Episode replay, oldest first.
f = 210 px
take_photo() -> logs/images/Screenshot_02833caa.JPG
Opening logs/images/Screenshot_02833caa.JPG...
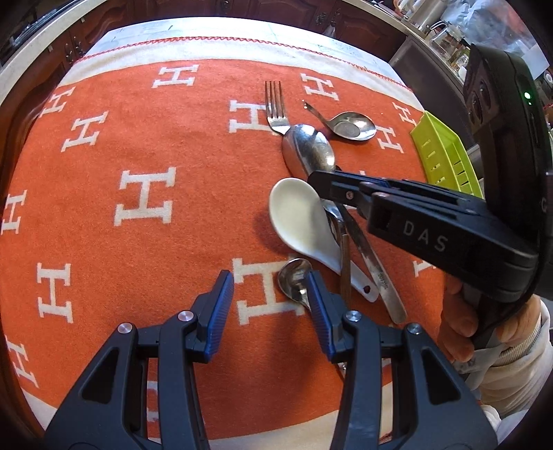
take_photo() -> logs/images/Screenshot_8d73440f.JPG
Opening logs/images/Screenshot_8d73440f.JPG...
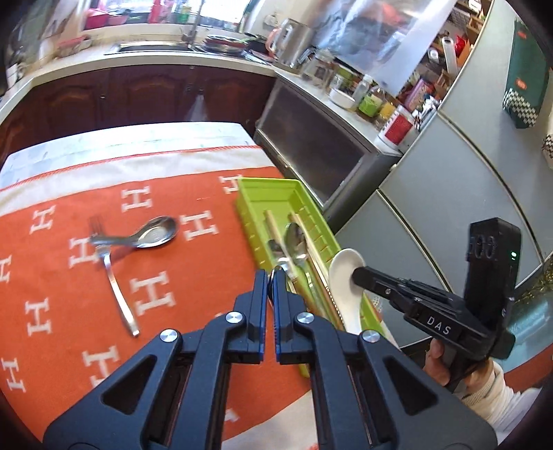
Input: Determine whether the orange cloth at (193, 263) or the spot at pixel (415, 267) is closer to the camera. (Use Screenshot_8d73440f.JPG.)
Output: The orange cloth at (193, 263)
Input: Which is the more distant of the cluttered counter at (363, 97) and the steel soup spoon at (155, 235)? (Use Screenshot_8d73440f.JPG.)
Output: The cluttered counter
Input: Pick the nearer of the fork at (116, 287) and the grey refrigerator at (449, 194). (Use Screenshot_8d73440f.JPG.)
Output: The fork
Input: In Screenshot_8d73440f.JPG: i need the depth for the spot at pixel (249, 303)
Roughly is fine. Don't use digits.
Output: Nine centimetres
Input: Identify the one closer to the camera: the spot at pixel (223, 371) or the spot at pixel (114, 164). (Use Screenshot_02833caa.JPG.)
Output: The spot at pixel (223, 371)
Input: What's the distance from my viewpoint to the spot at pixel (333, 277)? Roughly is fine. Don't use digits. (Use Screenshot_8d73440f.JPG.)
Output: Seventeen centimetres
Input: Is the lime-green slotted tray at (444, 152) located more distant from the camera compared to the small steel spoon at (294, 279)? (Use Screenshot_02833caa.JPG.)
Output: Yes
